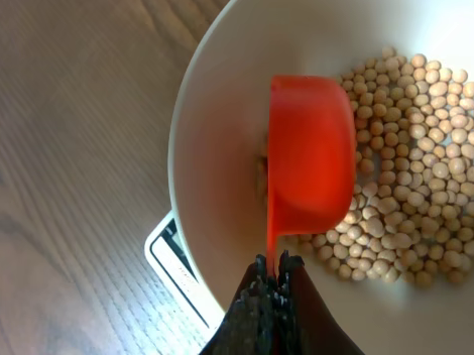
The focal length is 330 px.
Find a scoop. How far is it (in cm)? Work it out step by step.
Location: (311, 134)
Edge pixels: (268, 175), (354, 176)
Apparent size = √((354 - 268)² + (176 - 175)²) = 86 px
Real size ≈ 2.7 cm
Depth = focal length × real size / apparent size = 330 × 2.7 / 86 = 10.4 cm
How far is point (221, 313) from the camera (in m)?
0.11
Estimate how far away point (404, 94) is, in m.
0.16
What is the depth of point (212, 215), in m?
0.13
